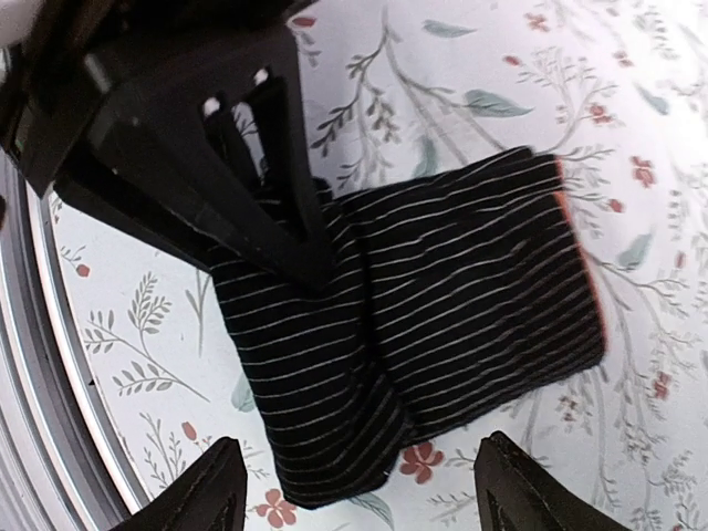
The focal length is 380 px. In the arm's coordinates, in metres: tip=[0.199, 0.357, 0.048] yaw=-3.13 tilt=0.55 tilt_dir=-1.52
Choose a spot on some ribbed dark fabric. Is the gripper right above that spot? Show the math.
Ribbed dark fabric: pixel (456, 306)
Where the gripper would land: (361, 446)
Error right in the image: about 0.033 m
Error up in the image: about 0.040 m
Image right, in the arm's axes = (cos(yaw), sin(yaw)) = (cos(-3.13), sin(-3.13)) = (-1.000, -0.012)
Image up, in the arm's axes = (-sin(yaw), cos(yaw)) = (0.012, -1.000)
Move = error right * image right + error up * image up = 0.033 * (-1.000, -0.012) + 0.040 * (0.012, -1.000) = (-0.033, -0.040) m
Goal = tip + move = (0.199, 0.357) + (-0.033, -0.040) = (0.166, 0.317) m
Length of the move = sqrt((-0.033)^2 + (-0.040)^2) = 0.052 m
Lined up (within 0.02 m)? 0.052 >= 0.02, so no
